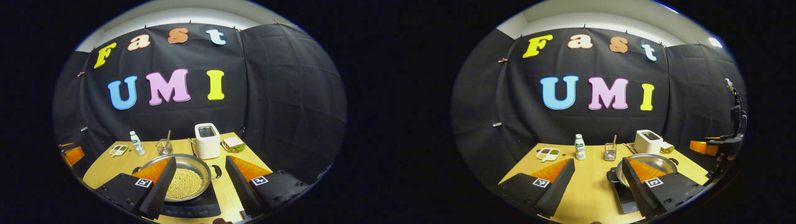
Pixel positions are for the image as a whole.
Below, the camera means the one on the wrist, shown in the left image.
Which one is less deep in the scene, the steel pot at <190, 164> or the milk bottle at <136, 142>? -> the steel pot
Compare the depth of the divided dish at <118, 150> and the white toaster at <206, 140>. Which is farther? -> the divided dish
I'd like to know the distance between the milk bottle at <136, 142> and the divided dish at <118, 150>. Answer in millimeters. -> about 284 millimeters
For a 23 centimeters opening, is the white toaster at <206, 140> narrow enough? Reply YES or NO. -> YES
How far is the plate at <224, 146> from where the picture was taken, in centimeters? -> about 61 centimeters
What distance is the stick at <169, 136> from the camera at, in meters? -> about 0.64 meters
